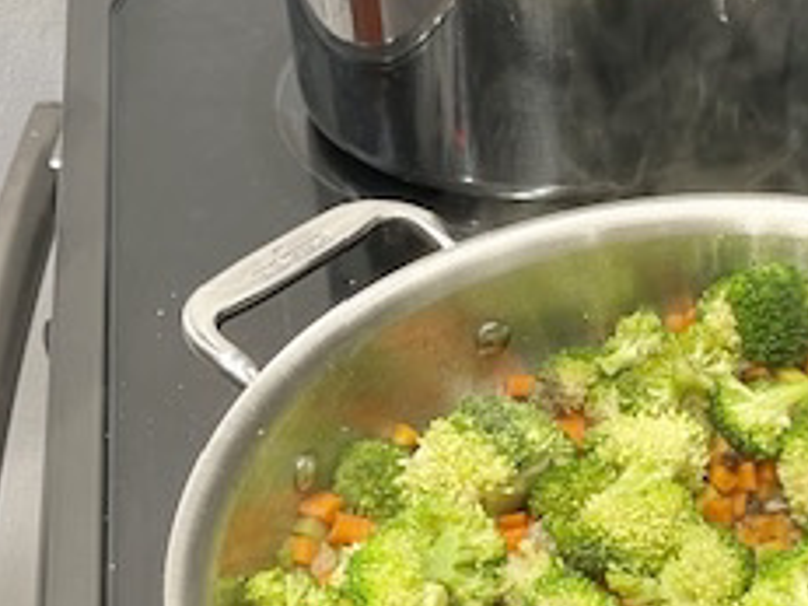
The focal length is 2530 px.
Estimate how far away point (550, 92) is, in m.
0.790
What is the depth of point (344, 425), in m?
0.716
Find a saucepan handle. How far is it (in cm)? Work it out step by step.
Location: (285, 271)
Opposite edges: (187, 338), (414, 204)
Apparent size = √((414 − 187)² + (338 − 204)²) = 264 px
True size ≈ 7.5 cm
Distance = focal length × true size ÷ apparent size = 2530 × 7.5 ÷ 264 = 71.9 cm
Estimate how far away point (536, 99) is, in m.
0.792
